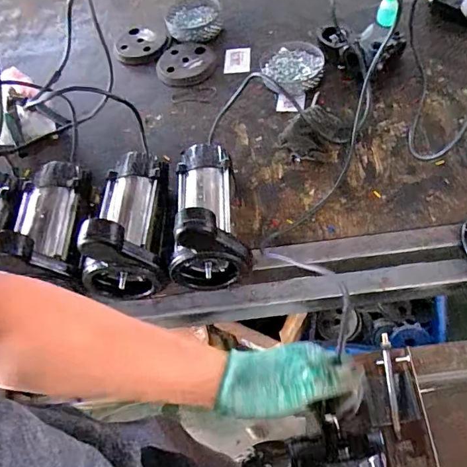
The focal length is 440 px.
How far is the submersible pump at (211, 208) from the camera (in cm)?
68.7
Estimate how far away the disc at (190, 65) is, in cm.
99.8
